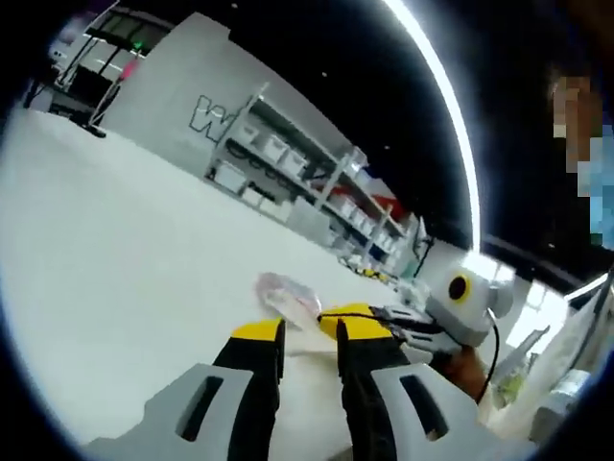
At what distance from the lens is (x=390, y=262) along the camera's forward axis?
4997mm

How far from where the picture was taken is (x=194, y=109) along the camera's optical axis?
2022 mm

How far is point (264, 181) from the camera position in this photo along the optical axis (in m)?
3.00

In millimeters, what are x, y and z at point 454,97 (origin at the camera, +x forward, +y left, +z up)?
(1204, -1317, 1211)

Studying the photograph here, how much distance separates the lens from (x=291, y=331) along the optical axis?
16.7cm

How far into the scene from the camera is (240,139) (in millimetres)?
2029

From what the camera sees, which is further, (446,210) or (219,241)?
(446,210)

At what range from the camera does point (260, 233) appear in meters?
0.58

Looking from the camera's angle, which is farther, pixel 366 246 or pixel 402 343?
pixel 366 246

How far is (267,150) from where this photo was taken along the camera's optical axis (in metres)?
2.19

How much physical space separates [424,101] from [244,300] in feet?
9.14

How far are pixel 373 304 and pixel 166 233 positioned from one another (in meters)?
0.49

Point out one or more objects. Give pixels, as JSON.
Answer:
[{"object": "bag", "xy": [286, 295]}, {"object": "white table", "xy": [125, 259]}]

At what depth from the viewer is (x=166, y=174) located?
52.7cm

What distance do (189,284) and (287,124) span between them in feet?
8.57

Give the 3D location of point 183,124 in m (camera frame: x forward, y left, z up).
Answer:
(2.022, 1.657, 1.382)

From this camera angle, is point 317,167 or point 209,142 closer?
point 209,142

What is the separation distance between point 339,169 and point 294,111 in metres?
1.20
